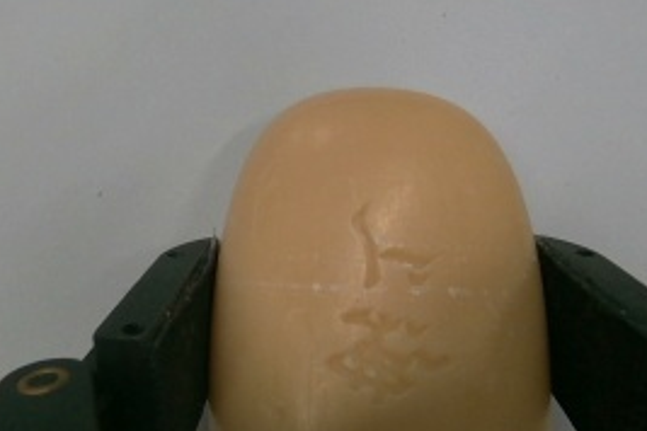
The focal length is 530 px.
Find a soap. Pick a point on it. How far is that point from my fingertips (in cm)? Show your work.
Where the fingertips would meet: pixel (364, 279), depth ≈ 11.4 cm
Soap: pixel (379, 359), depth ≈ 7.2 cm
Ahead = object depth - fingertip depth = 7.2 - 11.4 = -4.2 cm
Right of the fingertips ≈ -0.2 cm
Down from the fingertips ≈ 0.8 cm
Straight-line distance = sqrt(ahead^2 + right^2 + down^2) = sqrt((-4.2)^2 + (-0.2)^2 + 0.8^2) = 4.3 cm
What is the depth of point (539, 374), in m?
0.080
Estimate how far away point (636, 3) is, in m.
0.132
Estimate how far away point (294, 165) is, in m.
0.085
